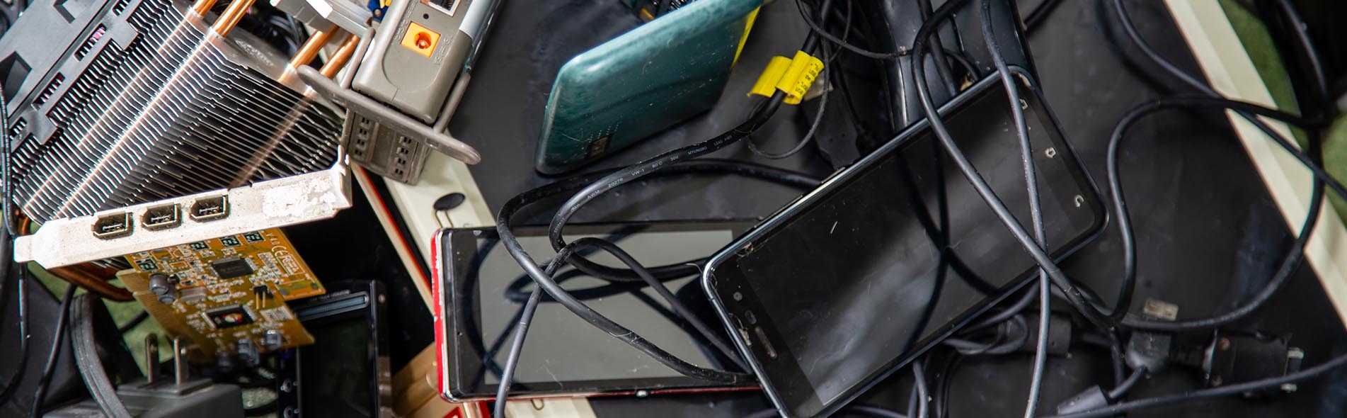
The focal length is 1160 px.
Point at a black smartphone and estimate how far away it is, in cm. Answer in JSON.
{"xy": [560, 332], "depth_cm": 44.6}
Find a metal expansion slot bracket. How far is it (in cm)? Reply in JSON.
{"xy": [189, 220], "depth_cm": 41.5}
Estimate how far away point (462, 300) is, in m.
0.443
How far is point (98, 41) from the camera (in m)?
0.436
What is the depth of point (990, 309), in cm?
46.5
